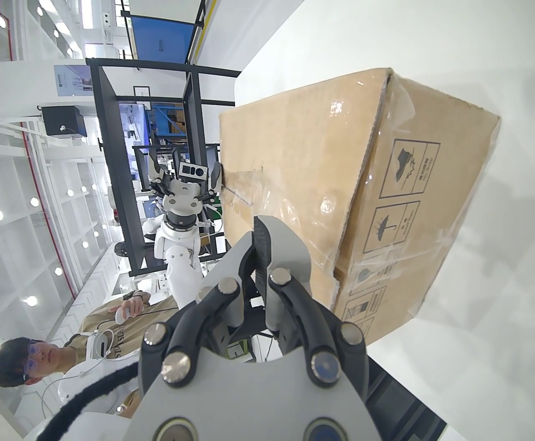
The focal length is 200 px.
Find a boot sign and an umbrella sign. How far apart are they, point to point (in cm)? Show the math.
Boot sign: at (412, 165), depth ≈ 11.5 cm
Umbrella sign: at (387, 227), depth ≈ 13.0 cm
Difference in the image plane ≈ 3.9 cm
Depth difference = 13.0 − 11.5 = 1.5 cm
Straight-line distance = √(difference in the image plane² + depth difference²) = √(3.9² + 1.5²) = 4.2 cm
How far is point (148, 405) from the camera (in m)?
0.049
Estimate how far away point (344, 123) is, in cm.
10.9
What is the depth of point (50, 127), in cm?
253.1
